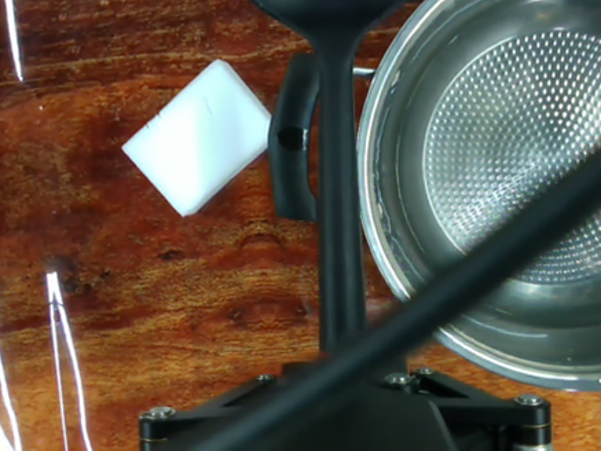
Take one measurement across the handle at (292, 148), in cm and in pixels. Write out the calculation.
Real span ~ 10.2 cm
Endpoints: (292, 219), (294, 54)
Apparent span = sqrt((294 - 292)**2 + (219 - 54)**2) = 165 px
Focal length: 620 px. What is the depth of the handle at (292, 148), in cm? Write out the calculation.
Depth = focal length * real span / apparent span = 620 * 10.2 / 165 = 38.3 cm
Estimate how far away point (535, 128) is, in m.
0.47
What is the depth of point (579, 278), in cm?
47.6
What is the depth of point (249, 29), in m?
0.48
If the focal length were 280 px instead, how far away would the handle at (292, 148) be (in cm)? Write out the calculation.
Depth = focal length * real span / apparent span = 280 * 10.2 / 165 = 17.3 cm
